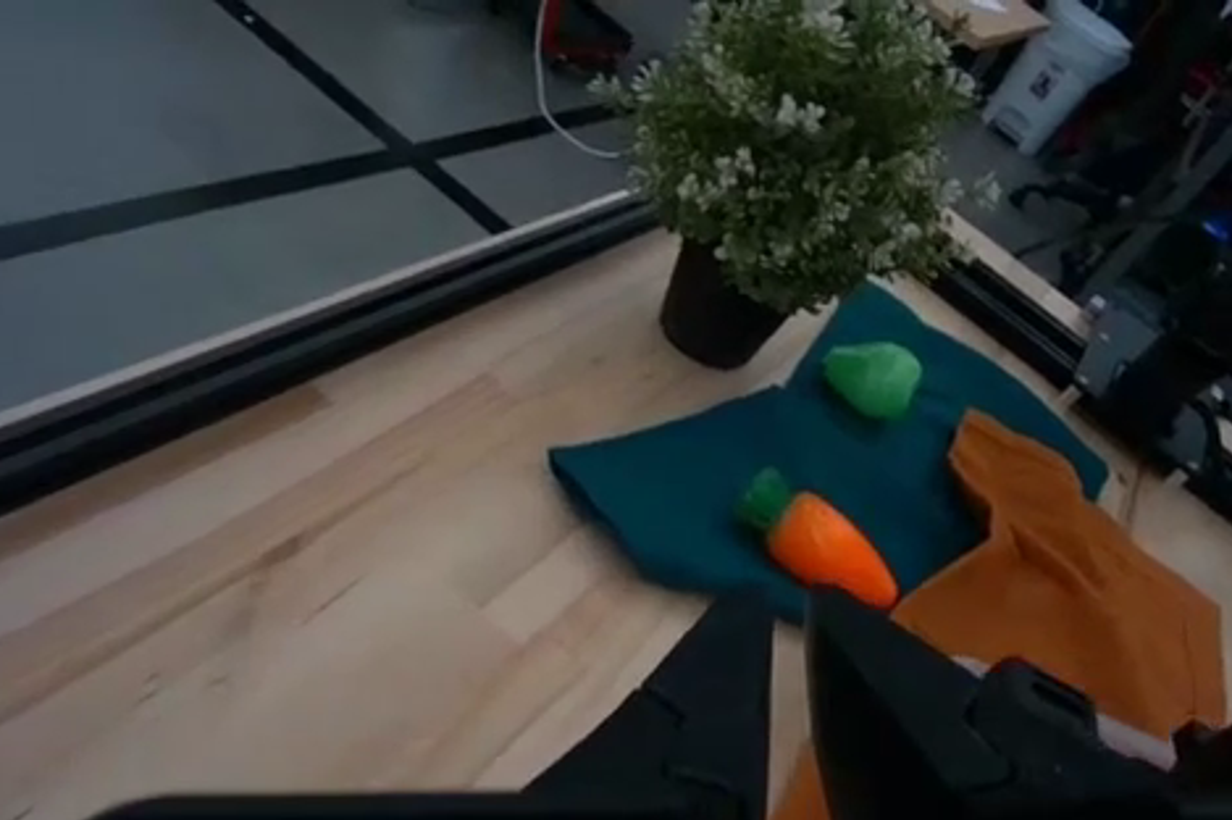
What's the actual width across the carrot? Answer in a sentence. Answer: In reality, the carrot is 3.9 centimeters wide.
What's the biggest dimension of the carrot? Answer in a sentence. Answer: A ruler laid along the carrot would read about 9.1 centimeters.
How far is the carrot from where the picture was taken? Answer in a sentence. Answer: Relative to the camera, the carrot sits at a depth of 40.6 centimeters.
